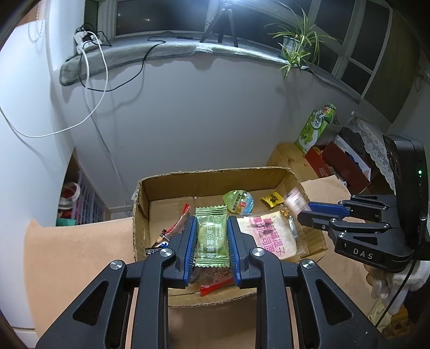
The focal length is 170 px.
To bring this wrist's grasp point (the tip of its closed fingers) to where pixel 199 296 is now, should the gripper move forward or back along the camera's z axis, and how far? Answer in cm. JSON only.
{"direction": "forward", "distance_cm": 3.3}

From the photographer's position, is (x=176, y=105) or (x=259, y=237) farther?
(x=176, y=105)

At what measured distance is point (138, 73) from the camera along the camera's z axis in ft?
1.23

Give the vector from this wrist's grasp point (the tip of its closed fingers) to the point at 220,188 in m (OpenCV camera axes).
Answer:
(0.015, -0.018, 0.144)

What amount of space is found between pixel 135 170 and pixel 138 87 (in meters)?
0.38

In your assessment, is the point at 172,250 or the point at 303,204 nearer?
the point at 172,250

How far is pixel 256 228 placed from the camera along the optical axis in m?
0.22

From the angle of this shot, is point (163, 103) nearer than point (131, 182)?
Yes

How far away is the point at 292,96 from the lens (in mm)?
597

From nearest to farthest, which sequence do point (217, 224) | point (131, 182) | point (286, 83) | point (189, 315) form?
1. point (217, 224)
2. point (189, 315)
3. point (286, 83)
4. point (131, 182)

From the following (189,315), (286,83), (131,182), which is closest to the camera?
(189,315)

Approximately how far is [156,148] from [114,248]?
1.608 ft

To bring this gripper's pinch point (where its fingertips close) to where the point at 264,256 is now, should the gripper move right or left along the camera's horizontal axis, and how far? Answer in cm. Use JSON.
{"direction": "right", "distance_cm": 2.6}

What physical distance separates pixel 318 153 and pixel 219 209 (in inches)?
32.44

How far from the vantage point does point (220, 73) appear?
45.9cm

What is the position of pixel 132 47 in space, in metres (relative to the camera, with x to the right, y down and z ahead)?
(-0.218, -0.358, 0.306)

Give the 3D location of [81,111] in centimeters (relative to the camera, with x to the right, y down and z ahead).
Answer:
(-43.2, -22.2, 38.4)

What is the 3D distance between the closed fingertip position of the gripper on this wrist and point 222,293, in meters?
0.11

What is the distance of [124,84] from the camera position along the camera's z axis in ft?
1.27

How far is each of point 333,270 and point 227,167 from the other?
71.3 centimetres

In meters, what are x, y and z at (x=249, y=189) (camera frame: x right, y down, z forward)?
(0.068, 0.020, 0.294)

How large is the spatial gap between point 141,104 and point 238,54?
0.35 meters

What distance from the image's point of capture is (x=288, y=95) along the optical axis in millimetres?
589

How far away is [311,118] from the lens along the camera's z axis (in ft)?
2.37

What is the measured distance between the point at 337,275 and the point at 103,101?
76.2cm

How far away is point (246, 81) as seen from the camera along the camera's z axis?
49.9 cm

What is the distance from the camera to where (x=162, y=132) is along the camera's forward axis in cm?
57.7
